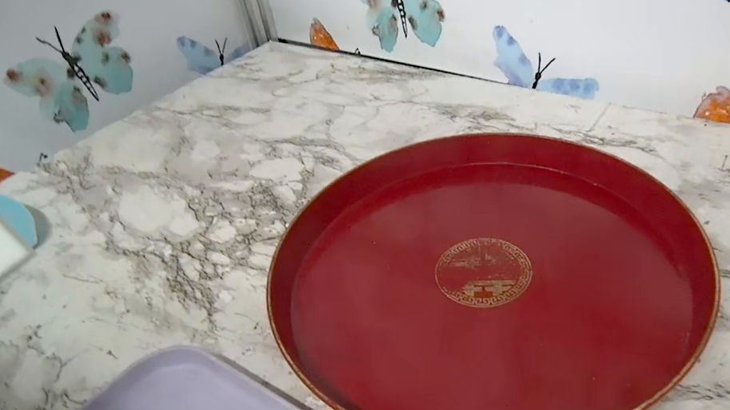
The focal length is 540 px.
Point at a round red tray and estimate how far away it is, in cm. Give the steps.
Position in the image: (493, 280)
Opposite edges: (268, 297), (717, 297)
Size in pixels = 717 − 268 = 449 px
Actual size ≈ 29.1 cm
Depth = focal length × actual size ÷ size in pixels = 540 × 29.1 ÷ 449 = 35.0 cm
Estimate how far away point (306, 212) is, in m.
0.423
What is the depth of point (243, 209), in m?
0.484
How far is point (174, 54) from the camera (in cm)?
75.1
